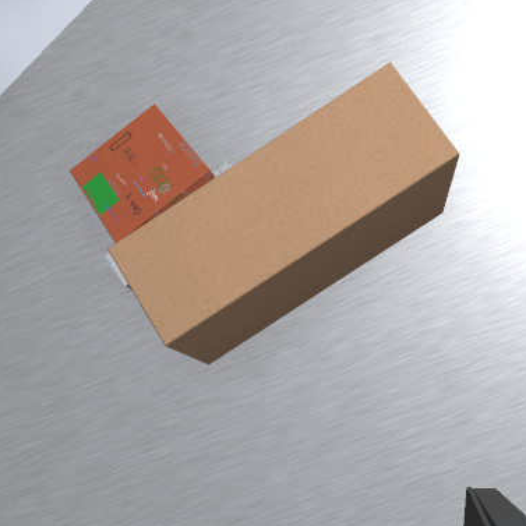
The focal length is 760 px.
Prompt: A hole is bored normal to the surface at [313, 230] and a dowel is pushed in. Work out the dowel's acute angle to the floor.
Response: 90 degrees

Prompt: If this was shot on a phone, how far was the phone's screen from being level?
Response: 16 degrees

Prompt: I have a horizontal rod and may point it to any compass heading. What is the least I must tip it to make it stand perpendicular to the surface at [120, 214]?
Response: 67 degrees

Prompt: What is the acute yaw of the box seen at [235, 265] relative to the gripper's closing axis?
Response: 31 degrees

